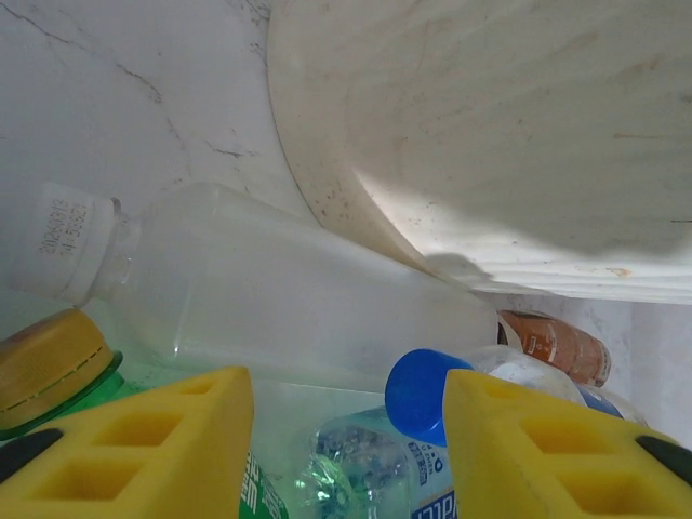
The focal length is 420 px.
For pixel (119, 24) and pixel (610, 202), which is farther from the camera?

pixel (119, 24)

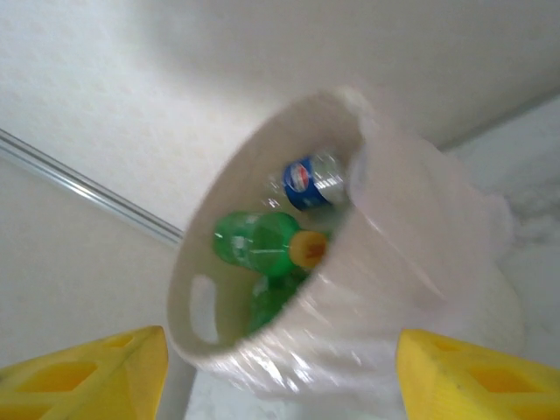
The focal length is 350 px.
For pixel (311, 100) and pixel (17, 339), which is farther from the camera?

pixel (17, 339)

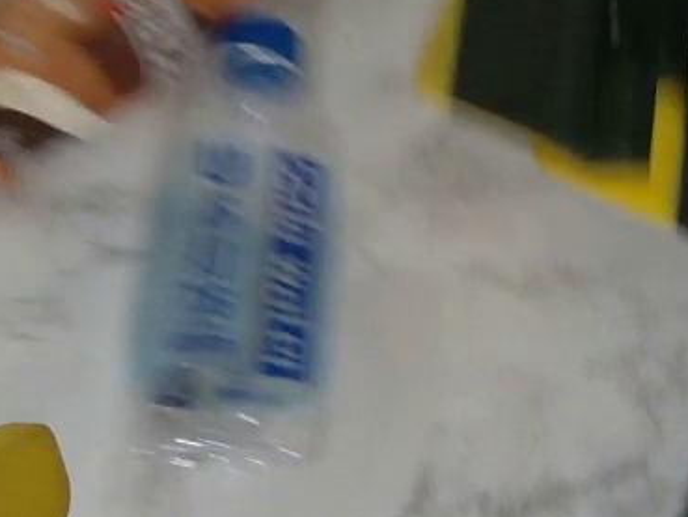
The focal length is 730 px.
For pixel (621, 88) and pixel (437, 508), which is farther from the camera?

pixel (437, 508)

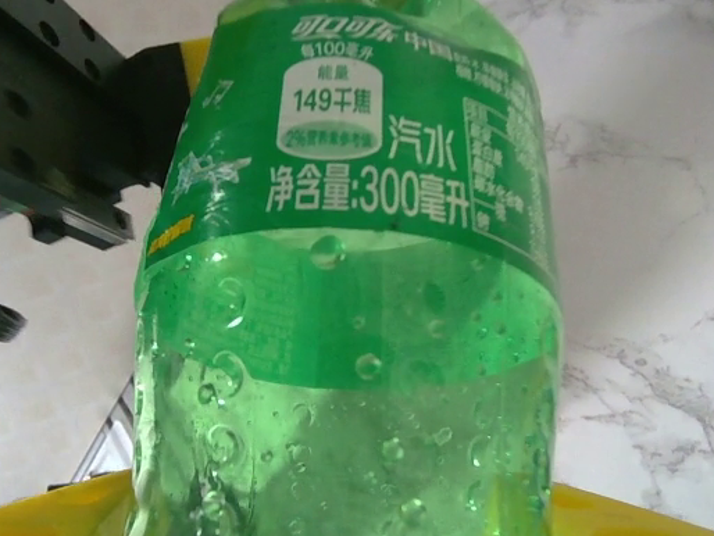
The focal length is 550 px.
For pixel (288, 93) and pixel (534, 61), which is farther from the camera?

pixel (534, 61)

